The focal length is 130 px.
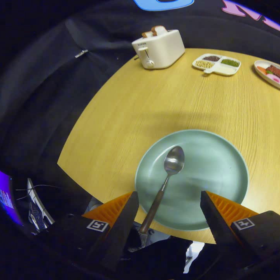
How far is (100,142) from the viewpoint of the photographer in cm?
35.9

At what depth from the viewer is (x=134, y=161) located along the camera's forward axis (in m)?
0.285

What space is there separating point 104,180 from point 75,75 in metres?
0.850

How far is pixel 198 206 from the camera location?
180 mm

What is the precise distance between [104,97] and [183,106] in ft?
1.042

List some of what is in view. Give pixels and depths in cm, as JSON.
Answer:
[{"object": "divided tray", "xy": [217, 64], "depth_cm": 30.9}, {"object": "wooden table", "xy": [229, 108], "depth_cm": 23.7}]

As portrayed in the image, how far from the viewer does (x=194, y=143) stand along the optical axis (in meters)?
0.230

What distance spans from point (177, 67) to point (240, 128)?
0.347m

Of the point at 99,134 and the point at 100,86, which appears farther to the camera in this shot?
the point at 100,86

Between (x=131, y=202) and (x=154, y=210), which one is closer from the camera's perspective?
(x=131, y=202)

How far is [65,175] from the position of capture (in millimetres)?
850

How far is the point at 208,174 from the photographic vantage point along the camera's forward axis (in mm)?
198

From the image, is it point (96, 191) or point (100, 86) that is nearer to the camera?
point (96, 191)

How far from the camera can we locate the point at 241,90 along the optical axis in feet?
0.795

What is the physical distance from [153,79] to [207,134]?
31.4 cm

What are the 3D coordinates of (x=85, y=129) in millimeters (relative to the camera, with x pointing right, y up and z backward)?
(-197, 44, -424)

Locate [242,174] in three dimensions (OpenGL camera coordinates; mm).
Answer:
(169, -69, -157)

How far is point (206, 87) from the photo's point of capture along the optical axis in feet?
0.967
